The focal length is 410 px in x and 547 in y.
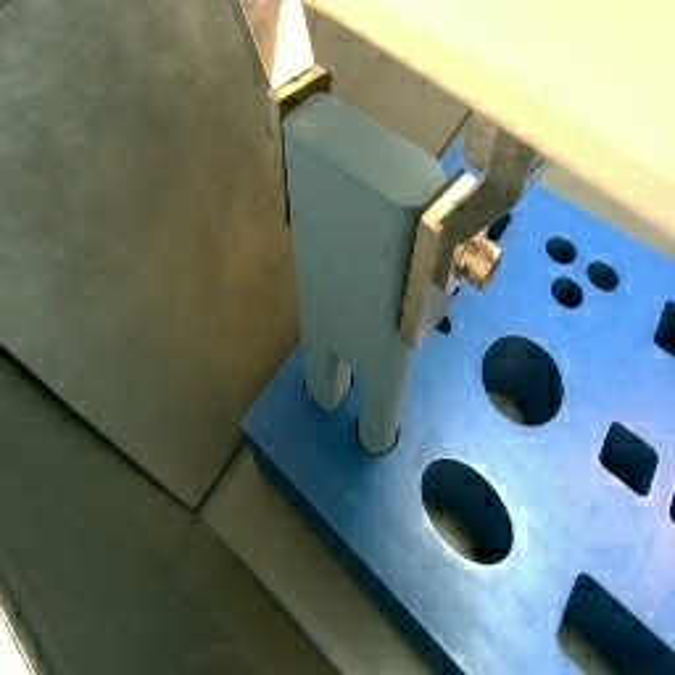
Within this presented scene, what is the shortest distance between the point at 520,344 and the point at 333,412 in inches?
4.61

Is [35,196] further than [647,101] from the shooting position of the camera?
Yes

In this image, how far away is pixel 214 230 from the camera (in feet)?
0.855

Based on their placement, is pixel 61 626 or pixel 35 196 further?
pixel 35 196

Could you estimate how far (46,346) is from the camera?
0.210 meters

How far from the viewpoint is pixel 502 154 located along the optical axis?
90 mm

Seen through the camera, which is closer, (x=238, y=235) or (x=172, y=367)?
(x=172, y=367)

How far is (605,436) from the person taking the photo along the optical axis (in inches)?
8.43

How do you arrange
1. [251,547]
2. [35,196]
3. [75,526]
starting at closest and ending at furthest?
[75,526] < [35,196] < [251,547]

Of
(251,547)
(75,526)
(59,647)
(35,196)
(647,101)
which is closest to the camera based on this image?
(647,101)

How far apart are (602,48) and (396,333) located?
90 mm

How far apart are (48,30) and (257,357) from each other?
173 mm

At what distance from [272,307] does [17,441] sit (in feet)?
0.522

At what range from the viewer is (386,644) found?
0.219m

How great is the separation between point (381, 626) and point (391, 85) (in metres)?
0.311

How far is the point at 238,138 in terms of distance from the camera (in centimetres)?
26.9

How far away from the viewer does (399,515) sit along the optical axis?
0.202 metres

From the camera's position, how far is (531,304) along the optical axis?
0.826ft

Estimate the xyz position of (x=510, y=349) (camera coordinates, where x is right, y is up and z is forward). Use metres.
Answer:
(0.110, -0.004, 0.250)

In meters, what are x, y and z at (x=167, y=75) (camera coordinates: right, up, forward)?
(-0.096, 0.118, 0.243)

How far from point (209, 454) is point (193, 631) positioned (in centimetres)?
11.7

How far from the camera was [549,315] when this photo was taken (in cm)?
24.8

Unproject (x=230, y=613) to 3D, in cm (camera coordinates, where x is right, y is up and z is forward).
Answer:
(-4.5, -9.3, 18.6)
